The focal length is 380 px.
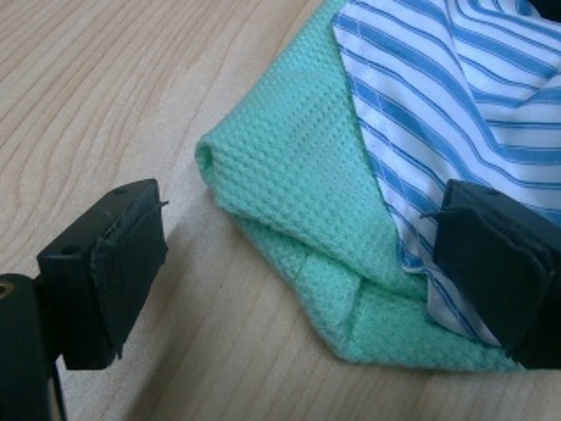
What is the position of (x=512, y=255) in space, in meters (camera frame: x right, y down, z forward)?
(0.040, 0.008, 0.066)

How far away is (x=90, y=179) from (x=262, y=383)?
74 mm

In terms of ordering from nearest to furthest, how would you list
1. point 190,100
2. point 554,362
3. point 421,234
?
point 554,362 → point 421,234 → point 190,100

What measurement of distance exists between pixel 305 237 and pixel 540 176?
60 millimetres

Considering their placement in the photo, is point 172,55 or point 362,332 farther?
point 172,55

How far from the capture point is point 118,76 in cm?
12.6

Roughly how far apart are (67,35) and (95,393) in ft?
0.386

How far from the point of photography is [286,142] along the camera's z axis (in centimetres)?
8.8

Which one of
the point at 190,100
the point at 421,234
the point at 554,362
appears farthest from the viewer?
the point at 190,100

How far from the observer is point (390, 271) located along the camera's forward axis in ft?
0.267

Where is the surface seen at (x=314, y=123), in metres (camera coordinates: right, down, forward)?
(0.008, -0.021, 0.091)

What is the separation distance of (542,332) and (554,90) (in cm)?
6.5

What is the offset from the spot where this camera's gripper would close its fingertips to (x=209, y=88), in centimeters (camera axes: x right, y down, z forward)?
(-3.1, -4.2, 1.4)

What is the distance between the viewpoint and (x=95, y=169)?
0.112m

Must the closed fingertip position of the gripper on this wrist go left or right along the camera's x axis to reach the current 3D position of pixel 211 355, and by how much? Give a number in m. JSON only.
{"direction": "left", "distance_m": 0.025}

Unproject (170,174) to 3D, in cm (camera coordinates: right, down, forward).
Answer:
(-3.2, -1.1, 11.2)

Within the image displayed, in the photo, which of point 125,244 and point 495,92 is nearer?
point 125,244

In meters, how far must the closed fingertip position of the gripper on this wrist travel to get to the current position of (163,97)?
0.061

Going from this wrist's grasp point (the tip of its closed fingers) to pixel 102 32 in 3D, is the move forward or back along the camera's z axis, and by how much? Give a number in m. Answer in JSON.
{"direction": "forward", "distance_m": 0.021}

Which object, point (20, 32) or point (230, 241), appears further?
point (20, 32)

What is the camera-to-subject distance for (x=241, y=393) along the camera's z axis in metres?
0.090

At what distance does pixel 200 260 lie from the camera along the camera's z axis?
4.02 inches

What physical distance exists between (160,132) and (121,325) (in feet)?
0.217

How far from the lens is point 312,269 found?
8.1cm

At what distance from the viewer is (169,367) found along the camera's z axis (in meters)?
0.091

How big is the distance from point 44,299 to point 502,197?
0.086 m

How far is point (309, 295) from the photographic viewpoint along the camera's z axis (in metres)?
0.088
